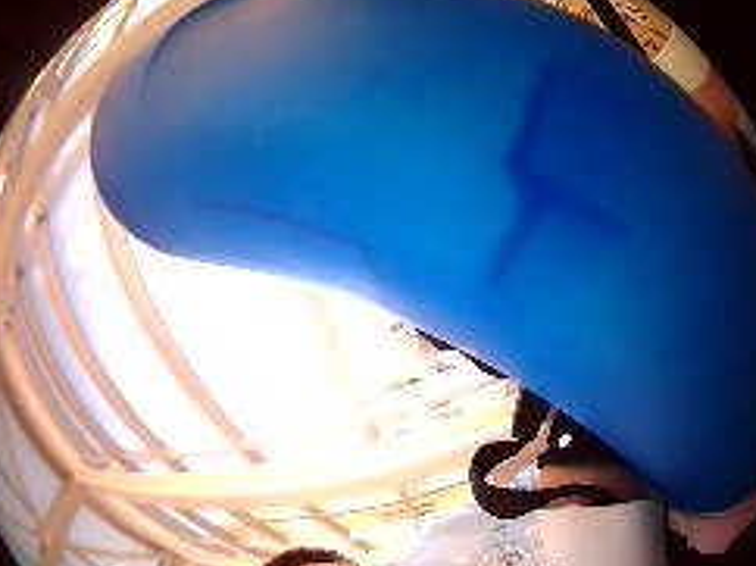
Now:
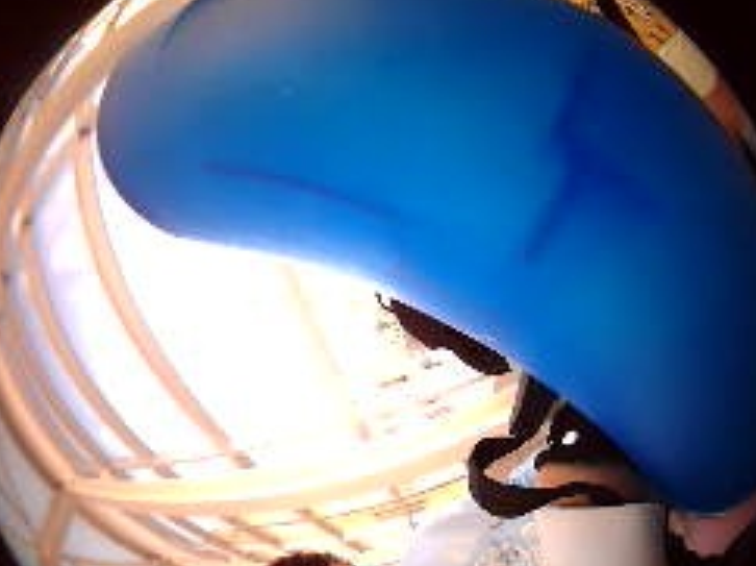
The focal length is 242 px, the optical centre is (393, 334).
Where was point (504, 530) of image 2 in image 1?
[507, 531]
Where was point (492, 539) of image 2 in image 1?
[494, 541]
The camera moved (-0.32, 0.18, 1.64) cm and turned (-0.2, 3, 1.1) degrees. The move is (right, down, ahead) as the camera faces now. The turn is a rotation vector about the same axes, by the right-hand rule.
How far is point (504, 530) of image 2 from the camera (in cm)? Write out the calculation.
In image 1: (507, 531)
Lens distortion: too large to triangulate
Depth ≈ 42.1 cm
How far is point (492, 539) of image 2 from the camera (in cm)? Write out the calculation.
In image 1: (494, 541)
Lens distortion: too large to triangulate
Depth ≈ 41.8 cm
